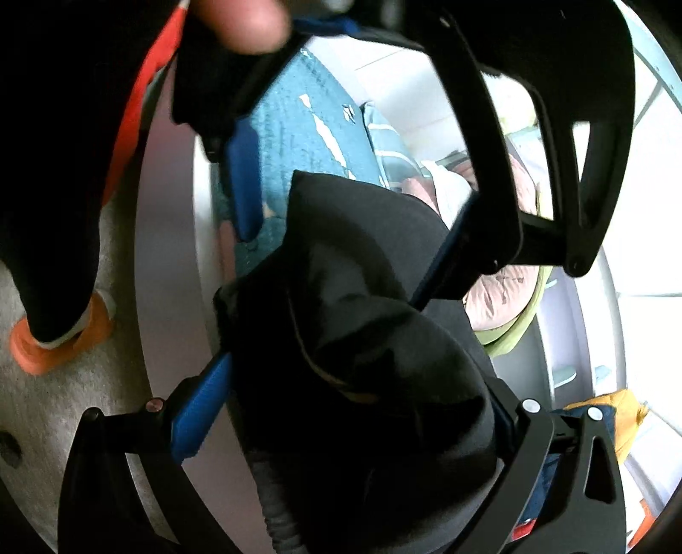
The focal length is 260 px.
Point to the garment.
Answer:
(362, 320)

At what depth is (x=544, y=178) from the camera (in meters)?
1.031

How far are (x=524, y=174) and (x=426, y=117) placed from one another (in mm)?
471

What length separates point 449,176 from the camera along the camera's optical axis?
725mm

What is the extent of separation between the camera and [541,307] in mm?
988

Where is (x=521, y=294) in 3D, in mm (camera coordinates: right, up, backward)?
(545, -47, -634)

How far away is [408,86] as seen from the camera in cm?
73.5

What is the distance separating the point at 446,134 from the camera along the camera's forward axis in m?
1.002

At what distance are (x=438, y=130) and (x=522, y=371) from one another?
124.0 cm

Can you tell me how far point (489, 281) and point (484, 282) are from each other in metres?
0.015

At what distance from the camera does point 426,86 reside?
29.10 inches

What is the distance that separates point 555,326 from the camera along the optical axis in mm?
938

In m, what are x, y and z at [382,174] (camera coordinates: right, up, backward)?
(0.137, 0.322, -0.754)

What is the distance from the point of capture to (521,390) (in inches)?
39.60

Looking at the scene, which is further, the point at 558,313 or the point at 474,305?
the point at 558,313

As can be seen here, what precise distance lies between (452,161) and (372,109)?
24.79 inches

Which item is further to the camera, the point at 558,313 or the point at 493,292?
the point at 558,313
